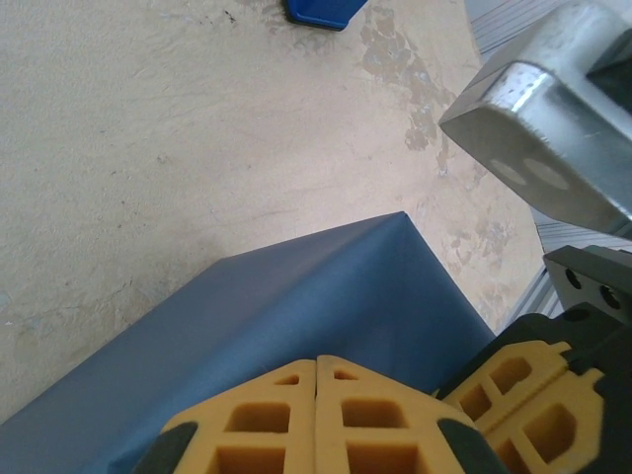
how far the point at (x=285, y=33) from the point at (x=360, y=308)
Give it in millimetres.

262 millimetres

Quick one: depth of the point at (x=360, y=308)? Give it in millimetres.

109 millimetres

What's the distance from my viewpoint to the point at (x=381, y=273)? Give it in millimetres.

116 millimetres

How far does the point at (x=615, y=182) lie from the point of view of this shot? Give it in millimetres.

71 millimetres

